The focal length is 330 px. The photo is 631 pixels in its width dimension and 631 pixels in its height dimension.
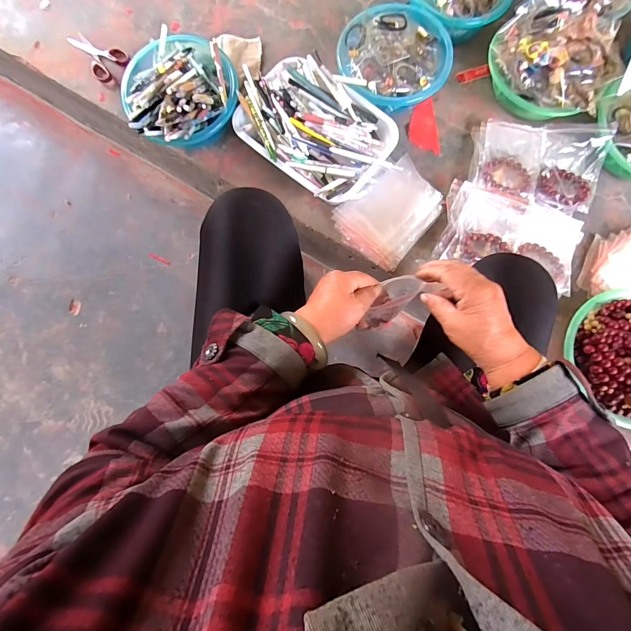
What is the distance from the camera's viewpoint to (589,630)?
0.449 feet

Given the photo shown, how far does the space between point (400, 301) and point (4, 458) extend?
96.3 cm

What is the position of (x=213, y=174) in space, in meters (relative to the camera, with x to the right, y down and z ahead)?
(-0.219, -0.303, 0.705)

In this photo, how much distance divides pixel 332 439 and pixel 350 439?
14 millimetres

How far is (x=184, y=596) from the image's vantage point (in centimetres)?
14.9

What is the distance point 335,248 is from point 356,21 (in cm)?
44.8

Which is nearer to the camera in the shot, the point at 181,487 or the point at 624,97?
the point at 181,487

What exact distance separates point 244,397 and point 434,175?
62.6 centimetres

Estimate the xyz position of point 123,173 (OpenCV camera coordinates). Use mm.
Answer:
(-516, -380, 879)

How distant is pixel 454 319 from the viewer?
34.1 cm

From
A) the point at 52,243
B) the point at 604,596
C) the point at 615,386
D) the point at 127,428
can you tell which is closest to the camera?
the point at 604,596

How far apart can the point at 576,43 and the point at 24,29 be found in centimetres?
116.7

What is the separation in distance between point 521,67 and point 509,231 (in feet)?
1.054

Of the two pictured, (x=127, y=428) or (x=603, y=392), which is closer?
(x=127, y=428)

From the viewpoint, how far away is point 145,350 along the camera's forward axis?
0.798m

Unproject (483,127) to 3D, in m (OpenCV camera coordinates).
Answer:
(0.350, -0.392, 0.683)

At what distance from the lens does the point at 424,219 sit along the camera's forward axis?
66.1 cm

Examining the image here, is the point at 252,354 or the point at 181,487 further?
the point at 252,354

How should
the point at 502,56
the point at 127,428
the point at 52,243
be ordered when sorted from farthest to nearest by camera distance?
the point at 52,243
the point at 502,56
the point at 127,428

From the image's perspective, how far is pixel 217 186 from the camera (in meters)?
0.764

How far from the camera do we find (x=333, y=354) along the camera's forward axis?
0.833 meters

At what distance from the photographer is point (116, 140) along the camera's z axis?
0.864m

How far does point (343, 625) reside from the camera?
0.114 metres
